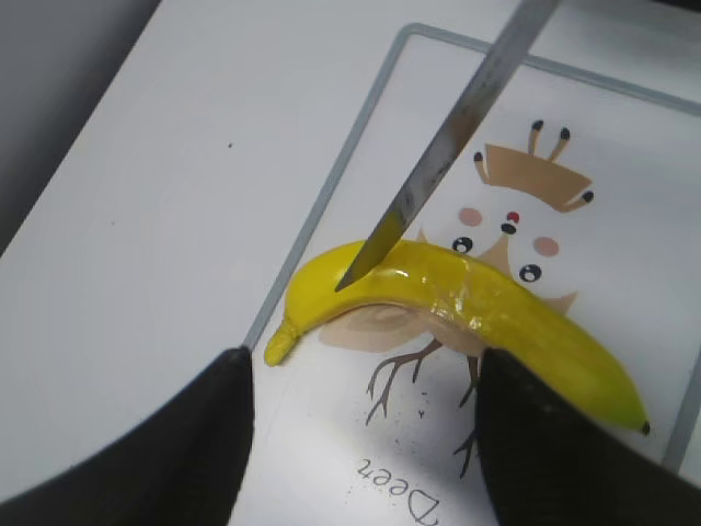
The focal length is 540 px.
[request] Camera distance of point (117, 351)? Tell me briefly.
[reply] Its depth is about 0.305 m.
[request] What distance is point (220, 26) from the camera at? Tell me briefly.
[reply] Looks like 0.338 m.
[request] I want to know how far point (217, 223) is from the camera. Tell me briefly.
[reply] It's 0.311 m away.
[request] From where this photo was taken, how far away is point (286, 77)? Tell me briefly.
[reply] About 0.322 m from the camera.
